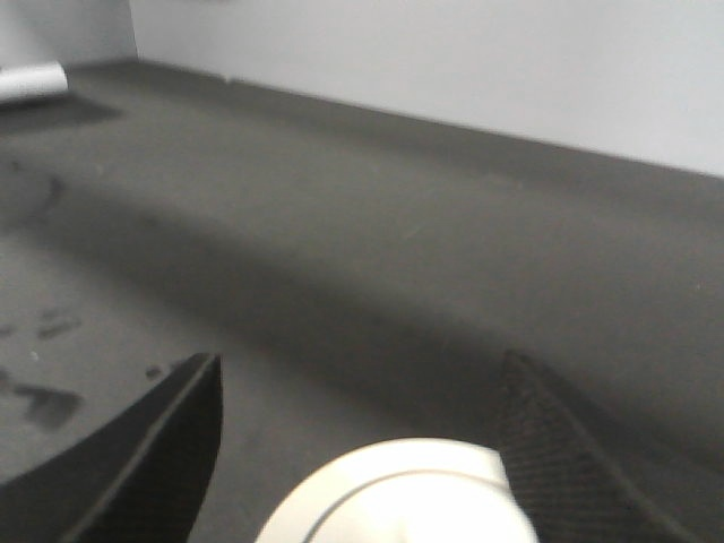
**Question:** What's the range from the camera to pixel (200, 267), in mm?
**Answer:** 368

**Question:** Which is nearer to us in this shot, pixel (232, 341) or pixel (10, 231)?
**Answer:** pixel (232, 341)

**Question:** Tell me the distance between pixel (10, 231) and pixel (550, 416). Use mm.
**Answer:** 425

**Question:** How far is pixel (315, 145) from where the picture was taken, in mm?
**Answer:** 601

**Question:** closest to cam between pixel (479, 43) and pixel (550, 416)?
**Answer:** pixel (550, 416)

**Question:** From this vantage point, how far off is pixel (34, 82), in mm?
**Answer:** 688

